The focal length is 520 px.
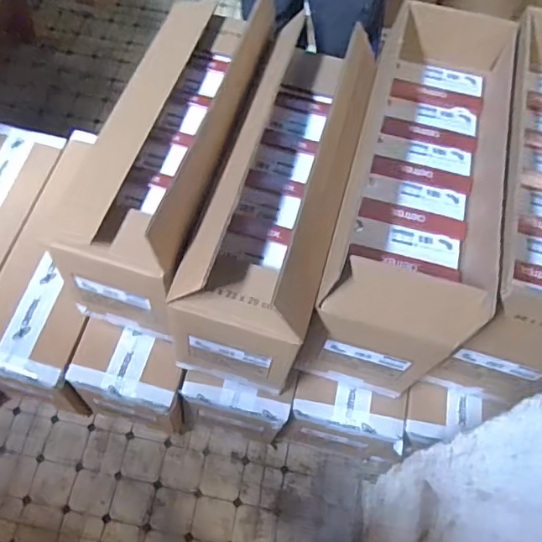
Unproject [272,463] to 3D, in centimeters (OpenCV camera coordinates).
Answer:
(0.2, 48.9, 128.8)

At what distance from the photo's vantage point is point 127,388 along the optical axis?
3.435 feet

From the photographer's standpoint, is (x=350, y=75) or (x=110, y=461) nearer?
(x=350, y=75)

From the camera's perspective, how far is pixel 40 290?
1111 mm

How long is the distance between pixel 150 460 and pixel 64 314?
44.8 cm

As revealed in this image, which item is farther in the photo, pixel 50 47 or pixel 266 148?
pixel 50 47

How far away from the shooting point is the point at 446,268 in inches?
36.70

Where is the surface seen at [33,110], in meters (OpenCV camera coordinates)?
(-0.893, -0.601, 1.899)

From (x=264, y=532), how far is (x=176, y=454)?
0.939 feet

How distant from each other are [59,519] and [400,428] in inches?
32.55

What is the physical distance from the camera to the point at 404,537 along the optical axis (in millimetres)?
933

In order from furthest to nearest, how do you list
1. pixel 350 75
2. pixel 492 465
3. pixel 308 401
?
1. pixel 308 401
2. pixel 350 75
3. pixel 492 465

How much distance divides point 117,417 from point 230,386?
407 millimetres

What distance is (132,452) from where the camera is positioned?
1.259 m

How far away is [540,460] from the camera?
0.608 metres

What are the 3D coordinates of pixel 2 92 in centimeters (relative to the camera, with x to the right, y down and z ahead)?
(-98.3, -65.1, 184.7)

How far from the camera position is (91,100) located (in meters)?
1.964

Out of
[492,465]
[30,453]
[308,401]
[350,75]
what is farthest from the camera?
[30,453]

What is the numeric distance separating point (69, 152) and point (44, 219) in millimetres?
198

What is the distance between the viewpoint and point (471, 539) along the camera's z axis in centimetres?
71.5

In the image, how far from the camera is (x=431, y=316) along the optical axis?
0.821 metres

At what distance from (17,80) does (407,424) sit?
177.4 centimetres
